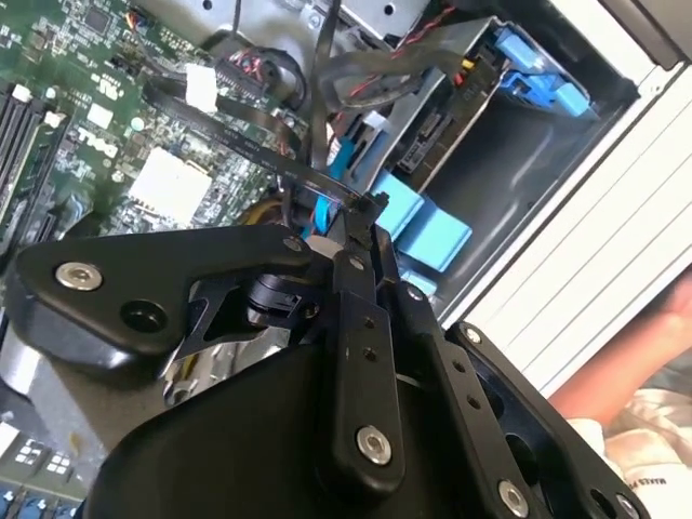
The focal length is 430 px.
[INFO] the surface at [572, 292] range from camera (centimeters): 41.9
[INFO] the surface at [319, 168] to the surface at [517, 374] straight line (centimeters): 13.9
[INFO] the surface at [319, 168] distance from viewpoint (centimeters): 21.0
